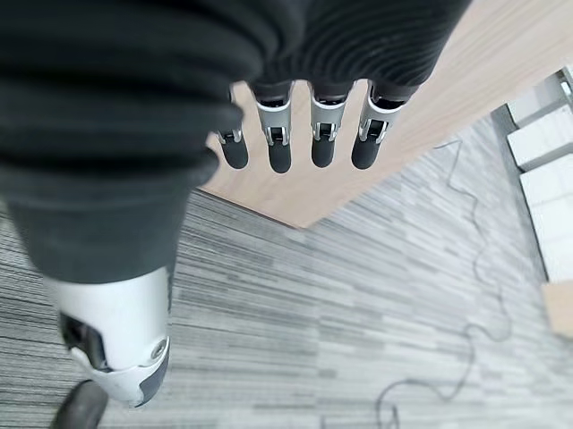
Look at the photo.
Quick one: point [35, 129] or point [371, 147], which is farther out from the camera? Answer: Point [371, 147].
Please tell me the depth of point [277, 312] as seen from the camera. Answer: 71.2 cm.
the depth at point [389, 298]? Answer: 95.5 cm.
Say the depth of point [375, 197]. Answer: 109.0 cm.
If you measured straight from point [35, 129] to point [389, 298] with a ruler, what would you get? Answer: 103.8 cm.
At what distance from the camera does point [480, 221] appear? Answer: 155.6 cm.
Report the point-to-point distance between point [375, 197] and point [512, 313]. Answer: 103.0 cm.
